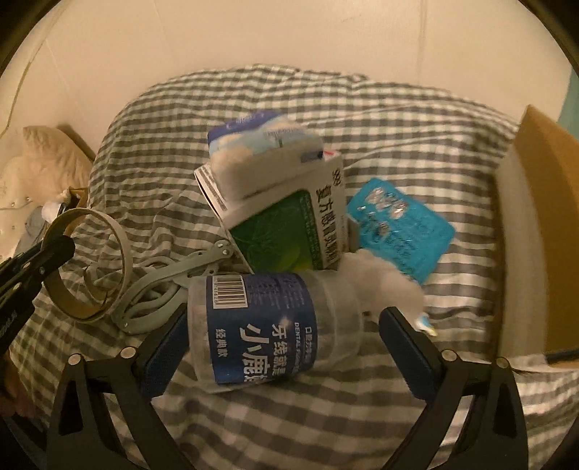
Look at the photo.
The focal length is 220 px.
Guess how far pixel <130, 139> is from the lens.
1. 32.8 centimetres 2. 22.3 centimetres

2

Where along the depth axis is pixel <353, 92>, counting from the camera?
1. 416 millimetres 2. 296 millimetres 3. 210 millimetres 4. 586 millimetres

3

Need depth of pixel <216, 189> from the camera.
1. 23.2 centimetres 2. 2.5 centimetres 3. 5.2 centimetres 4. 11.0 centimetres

4

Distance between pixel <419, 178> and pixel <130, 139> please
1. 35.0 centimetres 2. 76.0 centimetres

1

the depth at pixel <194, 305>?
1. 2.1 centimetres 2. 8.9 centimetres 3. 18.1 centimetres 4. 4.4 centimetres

2

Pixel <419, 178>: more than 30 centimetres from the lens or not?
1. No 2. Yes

1

